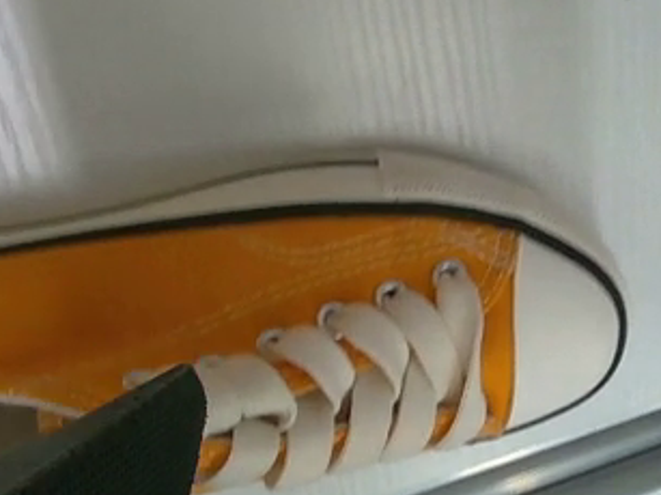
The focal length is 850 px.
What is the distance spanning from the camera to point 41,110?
0.229m

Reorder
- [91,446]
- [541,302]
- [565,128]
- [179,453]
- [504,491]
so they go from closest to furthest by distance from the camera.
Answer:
[91,446], [179,453], [541,302], [565,128], [504,491]

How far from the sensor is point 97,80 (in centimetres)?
22.9

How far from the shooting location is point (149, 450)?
12.7 cm

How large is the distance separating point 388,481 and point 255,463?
0.353 feet

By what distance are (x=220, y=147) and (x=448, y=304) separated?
0.077 meters

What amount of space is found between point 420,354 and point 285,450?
0.139ft

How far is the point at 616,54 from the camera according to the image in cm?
25.7

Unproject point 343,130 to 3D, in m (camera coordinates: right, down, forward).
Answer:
(0.004, -0.034, 0.247)

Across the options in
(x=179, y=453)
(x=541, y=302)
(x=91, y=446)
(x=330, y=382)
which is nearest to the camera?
(x=91, y=446)

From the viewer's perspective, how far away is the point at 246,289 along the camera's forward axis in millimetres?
215

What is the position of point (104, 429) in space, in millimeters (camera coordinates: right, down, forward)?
(-29, 24, 115)

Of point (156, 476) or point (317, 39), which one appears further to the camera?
point (317, 39)

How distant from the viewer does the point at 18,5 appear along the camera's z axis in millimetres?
219

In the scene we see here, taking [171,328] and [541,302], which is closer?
[171,328]

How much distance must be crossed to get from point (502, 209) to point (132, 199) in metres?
0.103

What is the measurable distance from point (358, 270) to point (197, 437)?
0.086m

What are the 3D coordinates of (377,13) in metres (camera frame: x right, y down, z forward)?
(0.014, -0.065, 0.237)

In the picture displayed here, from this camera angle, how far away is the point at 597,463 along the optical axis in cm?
31.8

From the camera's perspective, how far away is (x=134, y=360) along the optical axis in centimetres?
20.6

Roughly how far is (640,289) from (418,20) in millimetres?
128

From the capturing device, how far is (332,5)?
23.4 cm
